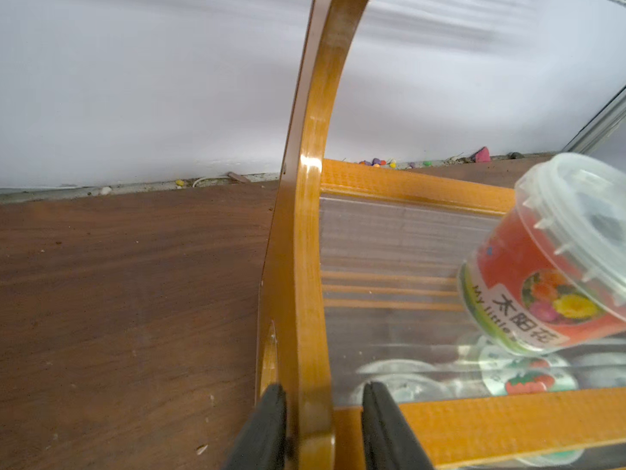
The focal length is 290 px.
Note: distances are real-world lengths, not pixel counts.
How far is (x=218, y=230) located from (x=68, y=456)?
7.68 inches

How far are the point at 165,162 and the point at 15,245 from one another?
0.151 metres

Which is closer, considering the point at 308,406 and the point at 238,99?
the point at 308,406

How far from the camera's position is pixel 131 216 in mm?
302

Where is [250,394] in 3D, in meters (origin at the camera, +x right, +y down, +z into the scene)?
(-0.051, 0.121, 0.237)

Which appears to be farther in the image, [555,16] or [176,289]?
[555,16]

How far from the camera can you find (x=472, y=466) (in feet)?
0.337

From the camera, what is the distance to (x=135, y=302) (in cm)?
25.7

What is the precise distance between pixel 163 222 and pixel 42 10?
0.175 metres

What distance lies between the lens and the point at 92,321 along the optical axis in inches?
9.49

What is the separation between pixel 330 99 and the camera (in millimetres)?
94

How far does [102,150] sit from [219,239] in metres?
0.153

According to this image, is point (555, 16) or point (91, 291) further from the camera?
point (555, 16)

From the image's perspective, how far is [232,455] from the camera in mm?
68

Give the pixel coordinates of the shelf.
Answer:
[309, 246]

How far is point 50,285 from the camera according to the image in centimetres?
24.9

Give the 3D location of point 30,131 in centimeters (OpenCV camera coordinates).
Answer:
(-26.5, -9.1, 27.8)

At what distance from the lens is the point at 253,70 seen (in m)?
0.309
